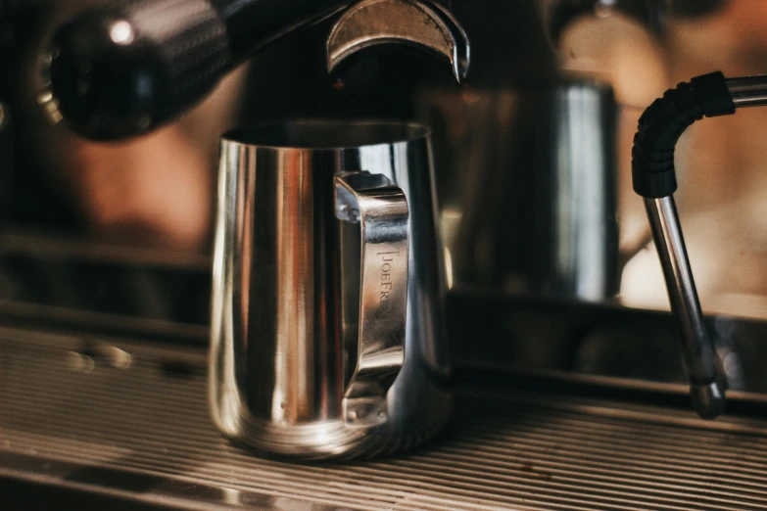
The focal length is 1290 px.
The z-distance from the camera to the stainless steel milk pitcher at 327,289 is 0.426 m.
Of the two, the point at 100,220 and the milk pitcher handle at 376,290, the farther is the point at 100,220.
Taking depth into account, the milk pitcher handle at 376,290 and the stainless steel milk pitcher at 327,289 are 0.025 m apart.
The photo places the point at 505,279 at a depth of 0.496 m.
